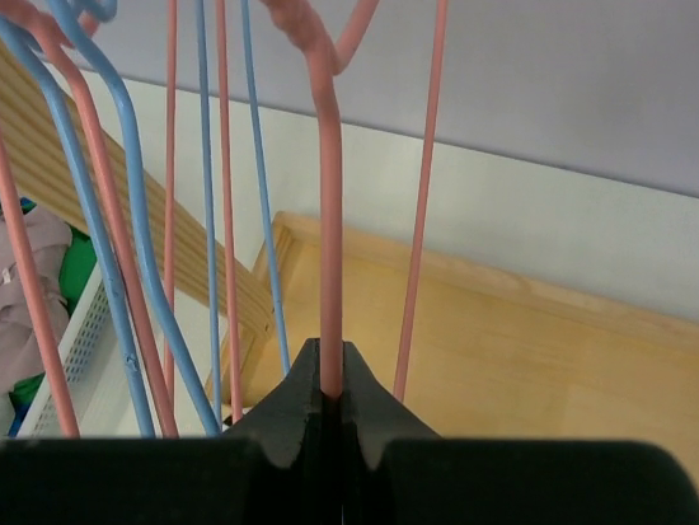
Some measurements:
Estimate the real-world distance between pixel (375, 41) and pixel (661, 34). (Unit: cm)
The distance is about 24.5 centimeters.

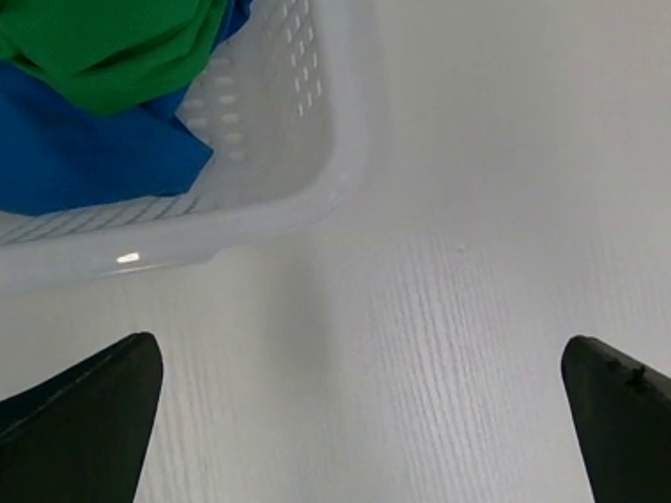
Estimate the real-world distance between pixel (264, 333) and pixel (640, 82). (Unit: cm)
The distance is about 23.8 centimeters.

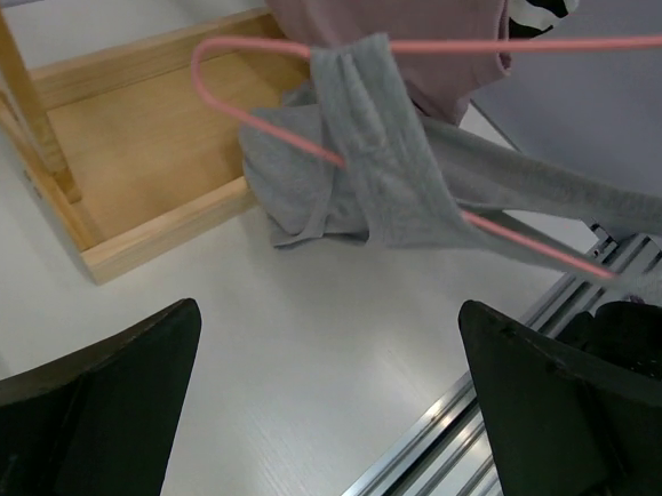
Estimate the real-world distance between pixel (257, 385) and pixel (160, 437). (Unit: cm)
The distance is about 33.7 centimeters.

